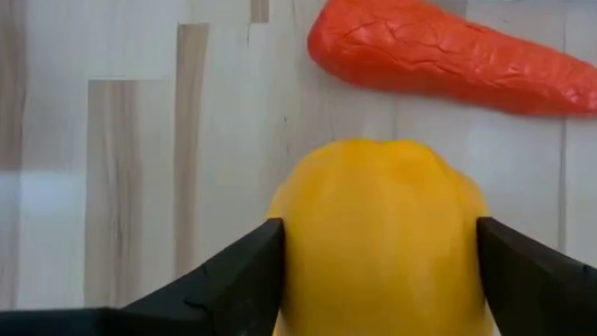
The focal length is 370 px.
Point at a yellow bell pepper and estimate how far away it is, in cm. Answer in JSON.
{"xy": [384, 314], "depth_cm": 8.7}
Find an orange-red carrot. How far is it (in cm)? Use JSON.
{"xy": [390, 43], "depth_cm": 13.0}
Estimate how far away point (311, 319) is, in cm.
9.0
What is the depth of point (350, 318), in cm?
8.8
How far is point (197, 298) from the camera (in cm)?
6.2
